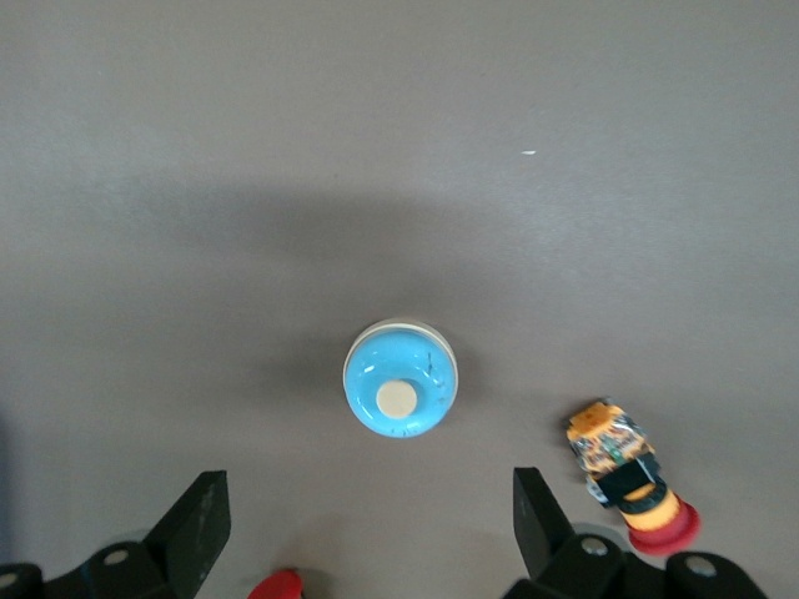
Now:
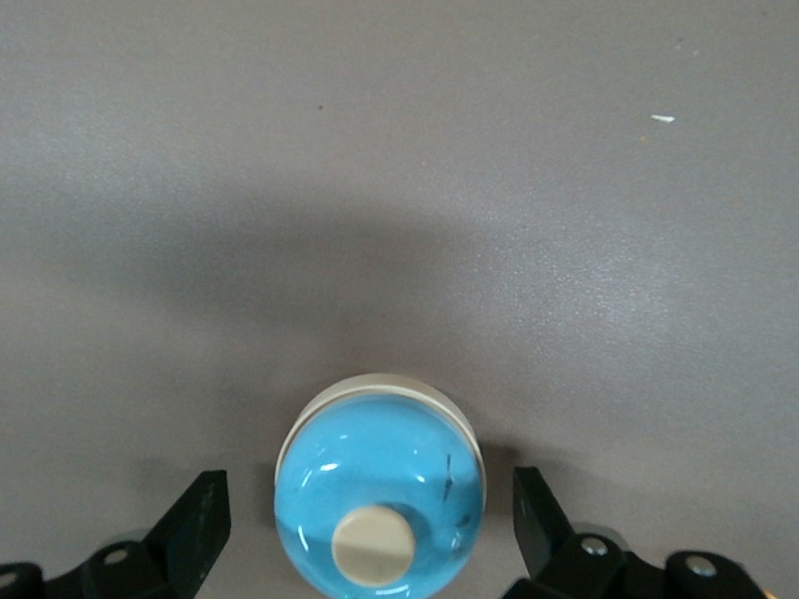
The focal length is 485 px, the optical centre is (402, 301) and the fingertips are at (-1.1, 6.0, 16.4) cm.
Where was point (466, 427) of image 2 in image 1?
[443, 342]
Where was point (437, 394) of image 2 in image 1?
[425, 326]
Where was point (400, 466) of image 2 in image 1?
[405, 362]
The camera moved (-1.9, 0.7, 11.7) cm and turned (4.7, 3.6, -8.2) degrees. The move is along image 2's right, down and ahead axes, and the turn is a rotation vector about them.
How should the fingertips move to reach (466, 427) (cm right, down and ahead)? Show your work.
In image 1: (443, 342)
Lens distortion: small
Without the rotation = (443, 342) rotated by (-4.7, -3.6, 8.2) degrees = (404, 385)
Shift in x = 404 - 466 = -62 px
Pixels from centre = 404 - 402 = 2 px
Depth = (focal length * move right - pixels from centre * move ahead) / shift = (485 * (-1.9) - 2 * 11.7) / (-62) = (-921.5 - 23.4) / (-62) = -944.9 / (-62) = 15.2 cm
Right of the camera = (x - centre x) * depth / focal length = (466 - 402) * 15.2 / 485 = 2.0 cm
Down from the camera = (y - centre y) * depth / focal length = (427 - 301) * 15.2 / 485 = 3.9 cm
Offset = (right, down, depth) - fingertips = (2.0, 3.9, 15.2) - (-1.1, 6.0, 16.4) = (3.1, -2.1, -1.2) cm
Would closing now pinch that exact spot? no
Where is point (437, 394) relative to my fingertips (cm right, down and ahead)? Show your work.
In image 1: (425, 326)
Lens distortion: small
Without the rotation = (425, 326) rotated by (-4.7, -3.6, 8.2) degrees = (388, 367)
Shift in x = 388 - 437 = -49 px
Pixels from centre = 388 - 402 = -14 px
Depth = (focal length * move right - pixels from centre * move ahead) / shift = (485 * (-1.9) - (-14) * 11.7) / (-49) = (-921.5 - (-163.8)) / (-49) = -757.7 / (-49) = 15.5 cm
Right of the camera = (x - centre x) * depth / focal length = (437 - 402) * 15.5 / 485 = 1.1 cm
Down from the camera = (y - centre y) * depth / focal length = (394 - 301) * 15.5 / 485 = 3.0 cm
Offset = (right, down, depth) - fingertips = (1.1, 3.0, 15.5) - (-1.1, 6.0, 16.4) = (2.2, -3.0, -0.9) cm
Would closing now pinch that exact spot? no
